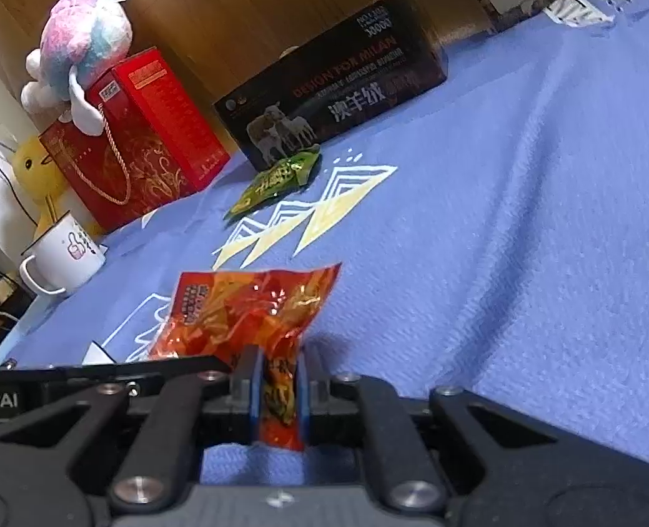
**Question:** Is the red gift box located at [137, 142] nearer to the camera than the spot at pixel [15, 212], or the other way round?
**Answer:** Looks like the red gift box located at [137, 142].

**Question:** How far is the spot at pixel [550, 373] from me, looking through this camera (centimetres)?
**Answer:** Estimated at 11.2 centimetres.

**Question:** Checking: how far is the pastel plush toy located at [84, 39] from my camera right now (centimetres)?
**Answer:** About 42.1 centimetres from the camera.

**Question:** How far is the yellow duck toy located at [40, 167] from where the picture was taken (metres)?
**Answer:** 0.577 metres from the camera.

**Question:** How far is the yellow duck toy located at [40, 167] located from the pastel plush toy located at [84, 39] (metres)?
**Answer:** I'd say 0.243 metres.

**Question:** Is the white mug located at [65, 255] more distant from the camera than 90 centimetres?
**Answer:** No

